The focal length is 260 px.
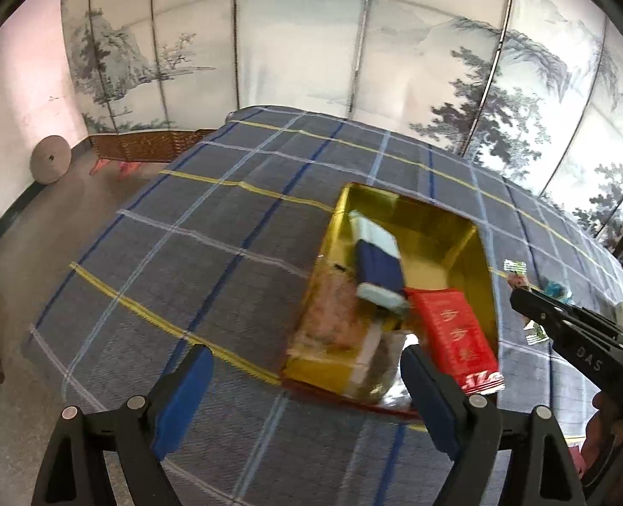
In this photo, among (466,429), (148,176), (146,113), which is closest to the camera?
(466,429)

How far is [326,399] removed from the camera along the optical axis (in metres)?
0.163

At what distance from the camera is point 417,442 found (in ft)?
0.541

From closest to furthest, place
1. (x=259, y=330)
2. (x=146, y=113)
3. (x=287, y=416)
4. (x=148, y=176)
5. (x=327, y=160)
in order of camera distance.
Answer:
1. (x=287, y=416)
2. (x=259, y=330)
3. (x=327, y=160)
4. (x=146, y=113)
5. (x=148, y=176)

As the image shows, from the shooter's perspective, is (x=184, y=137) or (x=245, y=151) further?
(x=184, y=137)

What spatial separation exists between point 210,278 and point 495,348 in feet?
0.927

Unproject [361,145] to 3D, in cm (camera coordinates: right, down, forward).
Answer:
(9.8, -21.2, 48.4)

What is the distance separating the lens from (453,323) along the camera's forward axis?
18.6 centimetres

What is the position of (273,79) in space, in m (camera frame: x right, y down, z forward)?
(-0.152, -0.736, 0.927)

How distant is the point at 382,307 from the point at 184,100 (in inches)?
54.75

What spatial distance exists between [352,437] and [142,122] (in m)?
1.758

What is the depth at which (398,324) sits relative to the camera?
21.5cm

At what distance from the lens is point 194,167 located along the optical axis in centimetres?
39.5

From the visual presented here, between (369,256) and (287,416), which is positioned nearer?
(287,416)

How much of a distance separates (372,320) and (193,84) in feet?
4.356

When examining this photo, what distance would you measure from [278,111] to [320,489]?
69.6 cm

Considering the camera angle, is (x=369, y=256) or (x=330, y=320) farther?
(x=369, y=256)

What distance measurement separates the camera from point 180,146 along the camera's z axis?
1.318 metres

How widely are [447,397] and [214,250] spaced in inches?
10.52

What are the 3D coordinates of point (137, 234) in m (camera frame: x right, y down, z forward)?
(-0.226, -0.028, 0.290)

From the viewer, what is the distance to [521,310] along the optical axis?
0.151 meters

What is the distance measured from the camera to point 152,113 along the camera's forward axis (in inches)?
45.60

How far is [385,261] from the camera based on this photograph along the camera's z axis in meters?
0.247
